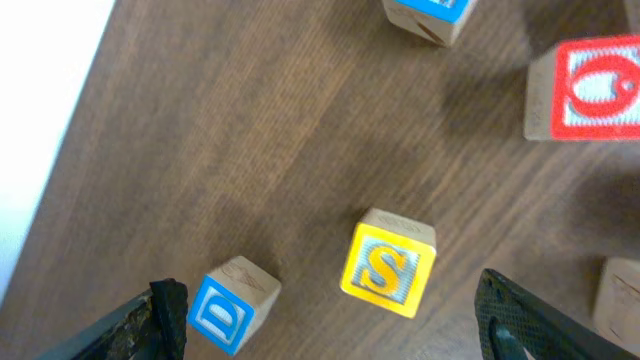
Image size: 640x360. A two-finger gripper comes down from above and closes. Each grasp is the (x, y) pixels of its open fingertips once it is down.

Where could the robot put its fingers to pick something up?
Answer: [[338, 231], [451, 271]]

